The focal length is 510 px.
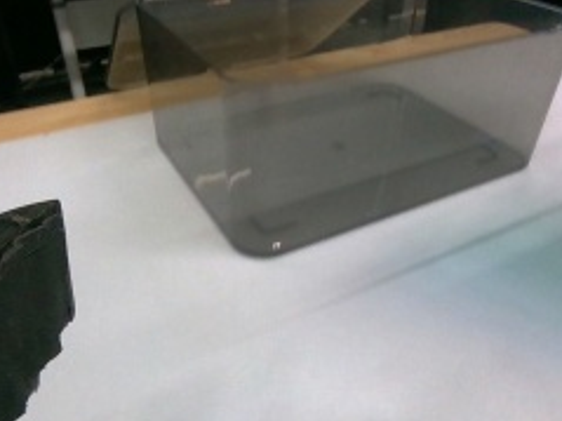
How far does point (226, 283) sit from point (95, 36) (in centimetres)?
157.4

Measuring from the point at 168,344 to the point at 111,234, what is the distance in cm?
8.9

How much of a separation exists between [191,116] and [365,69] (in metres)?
0.10

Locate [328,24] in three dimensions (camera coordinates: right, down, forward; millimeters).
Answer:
(38, -150, 410)

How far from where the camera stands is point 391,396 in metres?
0.21

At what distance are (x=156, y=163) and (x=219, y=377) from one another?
179mm

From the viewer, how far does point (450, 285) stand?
0.26 meters

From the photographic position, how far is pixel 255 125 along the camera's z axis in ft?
0.74

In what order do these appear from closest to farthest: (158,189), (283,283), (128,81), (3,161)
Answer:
(283,283) → (158,189) → (3,161) → (128,81)

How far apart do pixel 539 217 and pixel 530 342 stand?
4.05 inches

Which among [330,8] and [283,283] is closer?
[283,283]

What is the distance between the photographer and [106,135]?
1.247 ft

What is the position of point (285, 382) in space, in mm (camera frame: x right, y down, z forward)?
(2, 71, 213)

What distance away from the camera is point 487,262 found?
0.902 ft

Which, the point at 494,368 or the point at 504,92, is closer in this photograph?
the point at 494,368

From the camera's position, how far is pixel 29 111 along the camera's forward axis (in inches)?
17.59

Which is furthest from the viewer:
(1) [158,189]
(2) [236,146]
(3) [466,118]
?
(1) [158,189]

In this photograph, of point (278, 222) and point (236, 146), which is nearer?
point (236, 146)

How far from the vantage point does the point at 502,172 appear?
33.8cm

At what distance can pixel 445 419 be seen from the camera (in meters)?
0.20

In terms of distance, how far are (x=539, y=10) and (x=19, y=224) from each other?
13.48 inches

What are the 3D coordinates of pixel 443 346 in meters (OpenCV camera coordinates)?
(0.072, 0.061, 0.229)

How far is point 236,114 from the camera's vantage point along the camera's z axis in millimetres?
223
